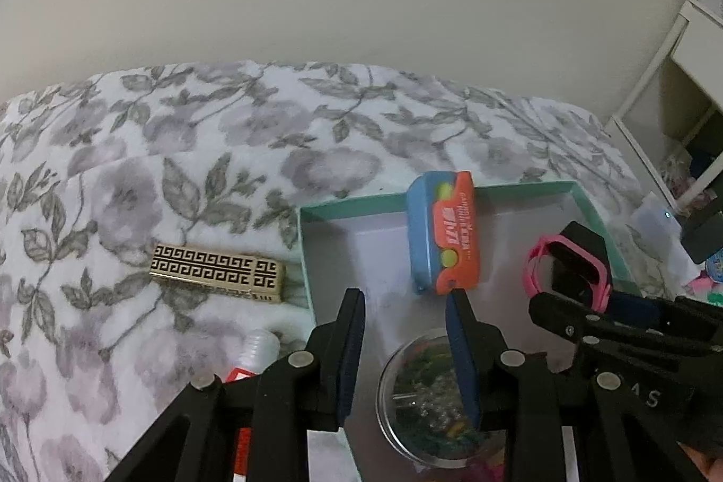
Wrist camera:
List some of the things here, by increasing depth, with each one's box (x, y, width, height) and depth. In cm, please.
- round clear container: [376, 328, 126, 141], 12.6 cm
- gold patterned rectangular box: [149, 243, 136, 60], 15.4 cm
- blue and orange box: [406, 171, 74, 123], 17.6 cm

